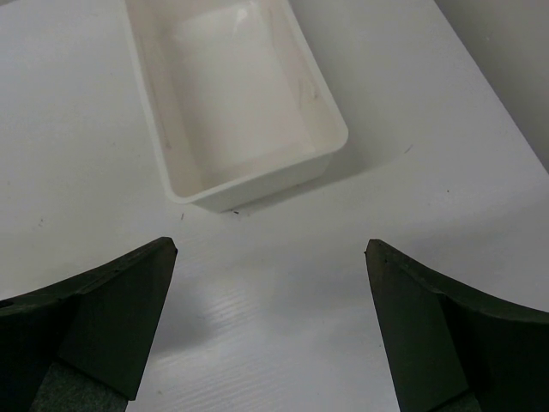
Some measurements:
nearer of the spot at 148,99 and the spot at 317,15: The spot at 148,99
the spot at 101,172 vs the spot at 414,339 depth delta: 0.259 m
